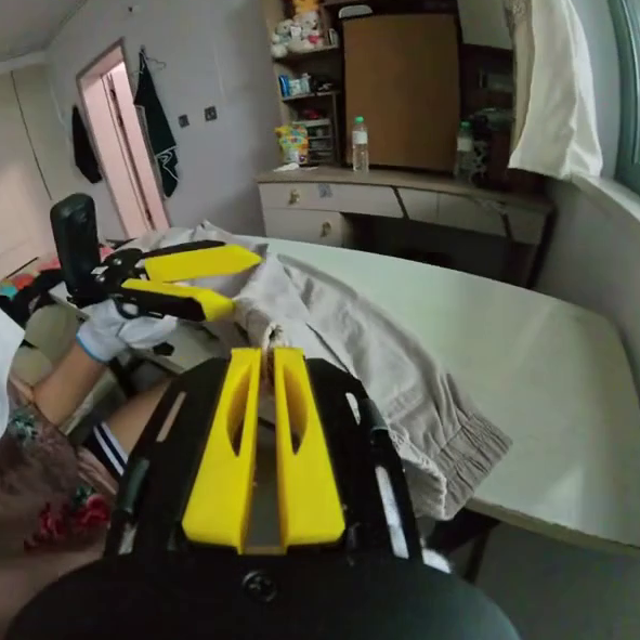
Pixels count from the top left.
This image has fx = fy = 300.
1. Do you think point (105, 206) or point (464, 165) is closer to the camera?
point (464, 165)
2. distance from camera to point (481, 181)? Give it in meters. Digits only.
1.32
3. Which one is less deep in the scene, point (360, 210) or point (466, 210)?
point (466, 210)
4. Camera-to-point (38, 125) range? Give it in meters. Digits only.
2.30
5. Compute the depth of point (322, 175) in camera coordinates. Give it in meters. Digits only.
1.51
